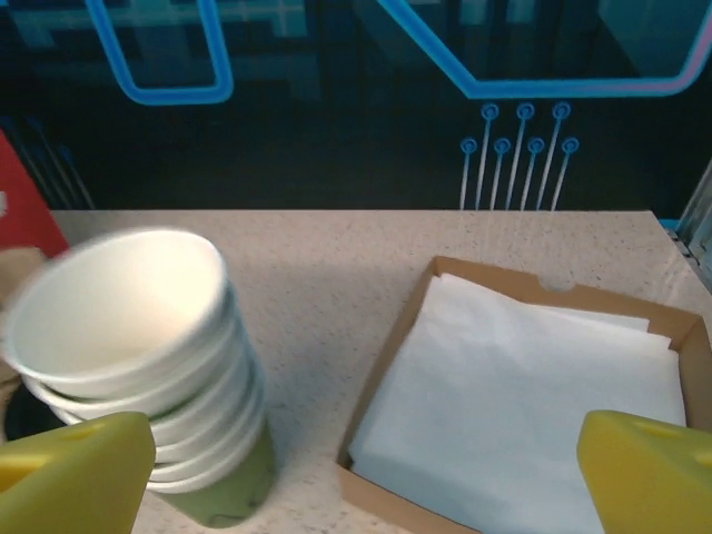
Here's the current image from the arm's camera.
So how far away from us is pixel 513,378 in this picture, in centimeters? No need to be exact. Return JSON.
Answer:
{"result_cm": 34}
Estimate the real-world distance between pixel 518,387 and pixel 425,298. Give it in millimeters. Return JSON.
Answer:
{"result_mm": 107}
